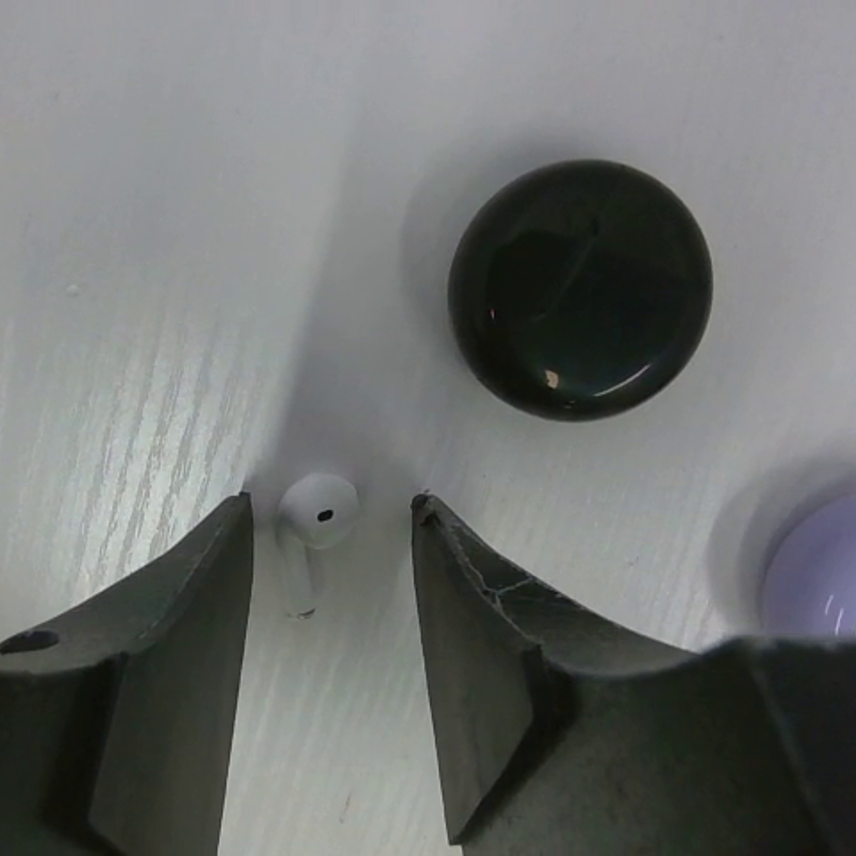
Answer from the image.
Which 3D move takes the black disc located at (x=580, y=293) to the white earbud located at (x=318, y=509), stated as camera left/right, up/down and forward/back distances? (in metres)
left 0.049, then down 0.042, then forward 0.022
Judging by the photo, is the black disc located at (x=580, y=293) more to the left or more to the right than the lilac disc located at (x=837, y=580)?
left
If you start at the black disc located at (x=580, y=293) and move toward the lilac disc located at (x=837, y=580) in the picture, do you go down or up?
down
